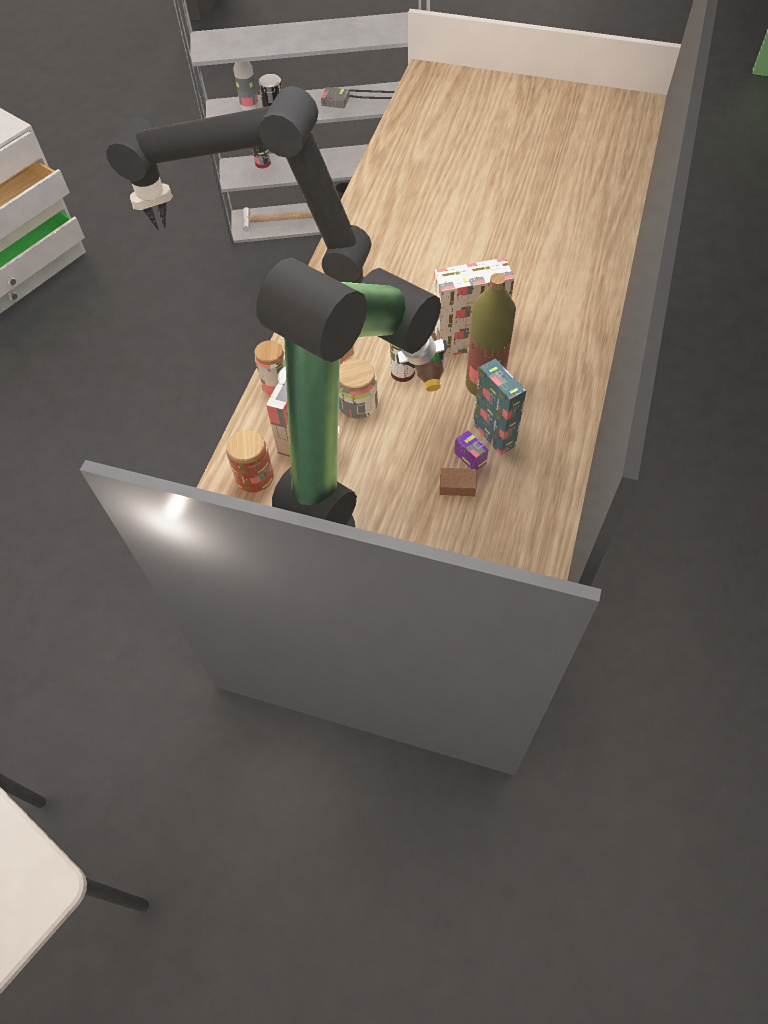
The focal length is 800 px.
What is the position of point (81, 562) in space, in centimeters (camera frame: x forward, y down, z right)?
(236.8, 15.0, -90.0)

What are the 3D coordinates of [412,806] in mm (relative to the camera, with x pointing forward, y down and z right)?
(1985, 734, 71)

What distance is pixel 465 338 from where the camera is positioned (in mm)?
1823

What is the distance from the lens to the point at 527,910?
1858 millimetres

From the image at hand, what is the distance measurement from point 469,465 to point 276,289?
0.698 metres

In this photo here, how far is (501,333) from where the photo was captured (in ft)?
5.323

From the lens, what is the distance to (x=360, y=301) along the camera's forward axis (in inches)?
44.75

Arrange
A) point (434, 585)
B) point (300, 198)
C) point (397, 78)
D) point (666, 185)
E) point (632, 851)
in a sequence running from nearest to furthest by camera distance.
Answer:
1. point (434, 585)
2. point (666, 185)
3. point (632, 851)
4. point (300, 198)
5. point (397, 78)

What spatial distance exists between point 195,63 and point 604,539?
2.156m

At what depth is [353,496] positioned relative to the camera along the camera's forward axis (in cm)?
149.3

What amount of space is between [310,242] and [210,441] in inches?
38.71

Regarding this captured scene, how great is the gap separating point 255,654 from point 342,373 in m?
0.660

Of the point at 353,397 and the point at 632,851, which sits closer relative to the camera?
the point at 353,397

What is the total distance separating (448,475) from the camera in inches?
65.06

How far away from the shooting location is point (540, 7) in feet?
12.813

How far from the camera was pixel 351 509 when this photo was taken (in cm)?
151.8

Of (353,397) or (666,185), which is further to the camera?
(353,397)
